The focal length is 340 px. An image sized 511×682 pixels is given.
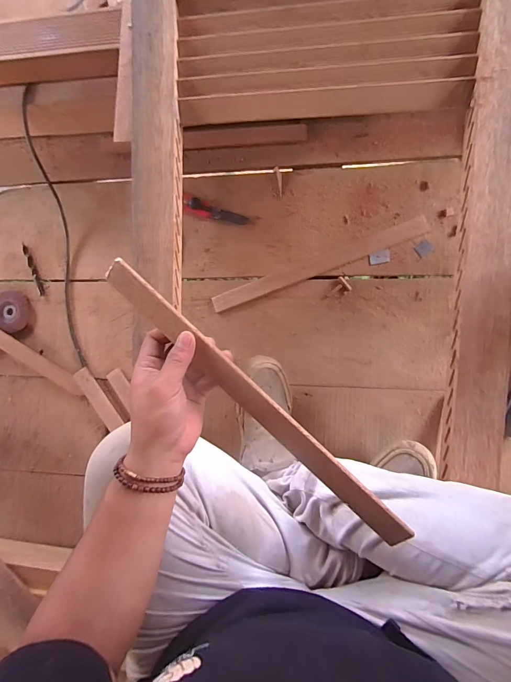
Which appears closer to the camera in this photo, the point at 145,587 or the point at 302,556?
the point at 145,587

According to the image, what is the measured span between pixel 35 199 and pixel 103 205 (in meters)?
0.136

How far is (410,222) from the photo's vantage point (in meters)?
0.581

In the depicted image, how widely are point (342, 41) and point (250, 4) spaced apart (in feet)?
0.422

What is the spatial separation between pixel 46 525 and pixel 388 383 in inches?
28.25

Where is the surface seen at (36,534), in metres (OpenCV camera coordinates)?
(-0.437, 0.387, 0.676)

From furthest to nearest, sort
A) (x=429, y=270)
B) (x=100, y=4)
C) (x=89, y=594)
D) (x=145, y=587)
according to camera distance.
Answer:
(x=100, y=4) > (x=429, y=270) > (x=145, y=587) > (x=89, y=594)

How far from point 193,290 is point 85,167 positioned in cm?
32.7

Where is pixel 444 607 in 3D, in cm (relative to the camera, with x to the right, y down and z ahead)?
(19.3, 27.2, 34.5)

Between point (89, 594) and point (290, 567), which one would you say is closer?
point (89, 594)

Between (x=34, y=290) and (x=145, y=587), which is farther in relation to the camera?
(x=34, y=290)

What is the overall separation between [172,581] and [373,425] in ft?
1.265

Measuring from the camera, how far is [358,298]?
0.596m

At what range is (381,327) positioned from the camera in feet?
1.942

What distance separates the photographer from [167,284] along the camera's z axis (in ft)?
1.565

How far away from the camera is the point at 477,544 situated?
345 mm

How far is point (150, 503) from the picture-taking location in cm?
32.2

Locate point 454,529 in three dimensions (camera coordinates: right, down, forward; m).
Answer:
(0.215, 0.204, 0.366)

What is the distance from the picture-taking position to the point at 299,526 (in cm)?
47.5

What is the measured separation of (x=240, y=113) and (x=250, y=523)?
0.539 m

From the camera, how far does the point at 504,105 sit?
1.311 feet

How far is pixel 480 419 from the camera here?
43.3 cm

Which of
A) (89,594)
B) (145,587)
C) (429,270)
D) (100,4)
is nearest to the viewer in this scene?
(89,594)
